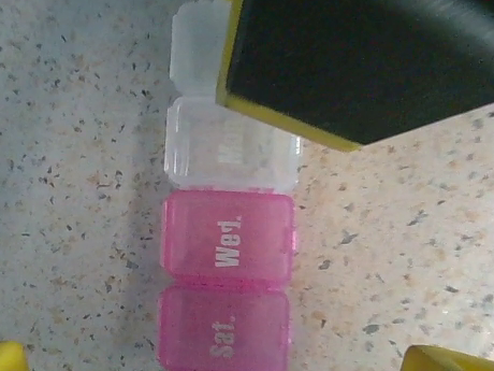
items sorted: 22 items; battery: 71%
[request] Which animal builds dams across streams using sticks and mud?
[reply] The beaver
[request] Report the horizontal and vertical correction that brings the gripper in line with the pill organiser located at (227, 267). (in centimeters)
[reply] 0.4cm right, 0.2cm up
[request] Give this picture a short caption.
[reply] Weekly pill box on a speckled surface
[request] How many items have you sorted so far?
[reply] 22 items
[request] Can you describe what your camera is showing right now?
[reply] A plastic pill organiser with clear and pink compartments lies on a speckled surface, with a black and yellow object partly blocking the view at the top.
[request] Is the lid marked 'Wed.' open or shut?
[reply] Shut
